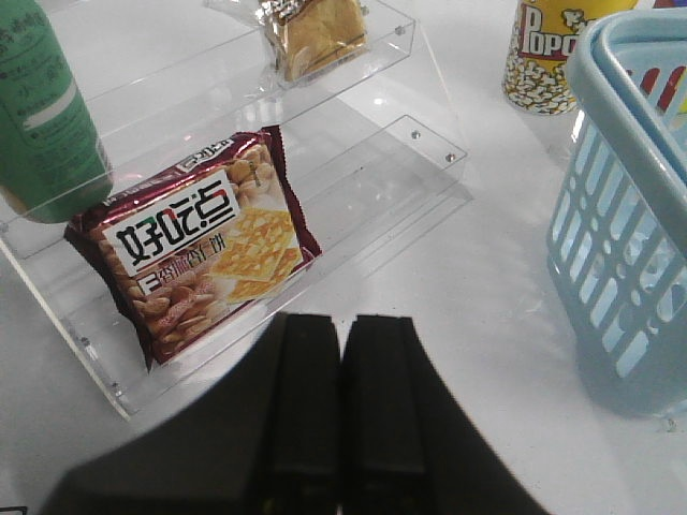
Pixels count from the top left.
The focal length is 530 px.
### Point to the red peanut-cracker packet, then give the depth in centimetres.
<199, 247>, 33.6 cm

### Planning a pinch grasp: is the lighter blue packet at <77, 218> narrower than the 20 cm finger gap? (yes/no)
not in view

